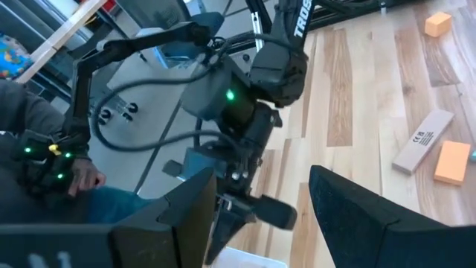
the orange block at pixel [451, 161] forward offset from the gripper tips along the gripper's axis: 0.21 m
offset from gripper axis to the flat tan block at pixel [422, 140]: Right 0.27 m, down 0.08 m
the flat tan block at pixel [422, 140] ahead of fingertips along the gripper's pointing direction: 0.25 m
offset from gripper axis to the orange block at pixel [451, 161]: Right 0.29 m, down 0.10 m
